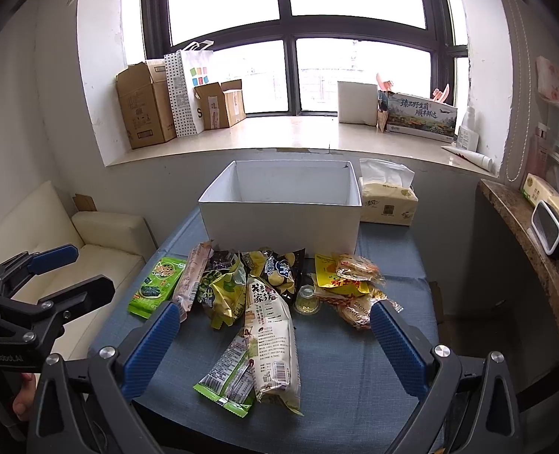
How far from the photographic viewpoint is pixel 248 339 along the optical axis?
256mm

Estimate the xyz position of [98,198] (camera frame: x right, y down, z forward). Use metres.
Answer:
(-0.923, -0.159, 0.894)

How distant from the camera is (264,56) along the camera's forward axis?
0.89 m

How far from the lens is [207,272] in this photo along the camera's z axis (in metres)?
0.37

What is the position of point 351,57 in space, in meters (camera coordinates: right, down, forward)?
(0.339, -0.799, 0.813)

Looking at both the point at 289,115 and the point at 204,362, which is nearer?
the point at 204,362

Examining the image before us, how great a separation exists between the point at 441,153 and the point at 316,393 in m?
0.73

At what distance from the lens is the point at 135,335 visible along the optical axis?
73 millimetres

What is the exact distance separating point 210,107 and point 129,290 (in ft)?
2.61

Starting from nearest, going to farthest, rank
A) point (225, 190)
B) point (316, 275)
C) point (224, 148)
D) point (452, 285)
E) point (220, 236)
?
point (316, 275), point (220, 236), point (225, 190), point (224, 148), point (452, 285)

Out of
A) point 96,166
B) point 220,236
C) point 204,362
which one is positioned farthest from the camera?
point 96,166

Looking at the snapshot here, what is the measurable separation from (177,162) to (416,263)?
0.73 m

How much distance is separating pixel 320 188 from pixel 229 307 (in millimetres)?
372

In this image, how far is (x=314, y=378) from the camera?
0.817 ft

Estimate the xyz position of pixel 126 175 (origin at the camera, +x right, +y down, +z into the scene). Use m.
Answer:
(-0.613, -0.218, 0.758)

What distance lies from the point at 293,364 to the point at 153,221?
881 millimetres

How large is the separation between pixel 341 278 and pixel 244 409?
230mm

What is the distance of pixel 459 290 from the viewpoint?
0.71m

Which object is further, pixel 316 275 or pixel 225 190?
pixel 225 190

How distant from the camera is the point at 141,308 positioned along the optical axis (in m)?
0.33

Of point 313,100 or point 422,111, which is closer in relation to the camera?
point 422,111

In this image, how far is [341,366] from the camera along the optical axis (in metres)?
0.26

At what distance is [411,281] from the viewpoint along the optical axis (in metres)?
0.36
